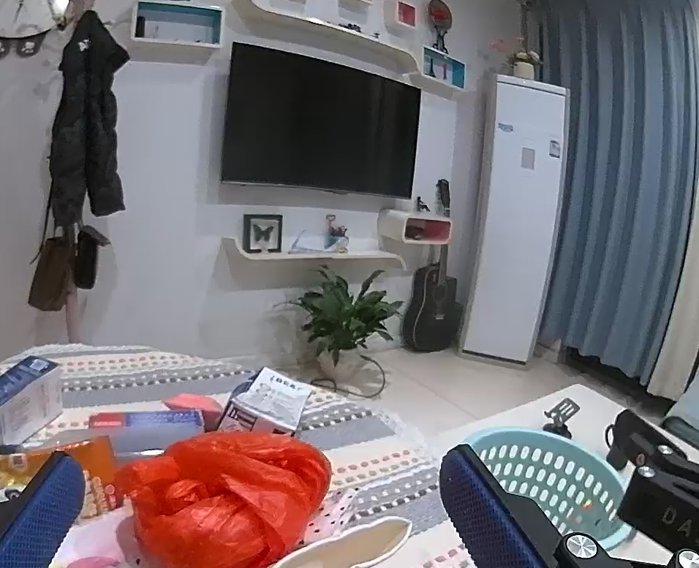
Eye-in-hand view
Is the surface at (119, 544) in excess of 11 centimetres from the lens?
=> Yep.
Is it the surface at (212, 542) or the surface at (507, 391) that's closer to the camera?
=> The surface at (212, 542).
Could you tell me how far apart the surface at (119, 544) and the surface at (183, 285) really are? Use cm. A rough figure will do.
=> Roughly 184 centimetres.
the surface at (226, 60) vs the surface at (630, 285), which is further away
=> The surface at (630, 285).
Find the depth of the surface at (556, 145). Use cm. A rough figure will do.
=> Roughly 242 centimetres.
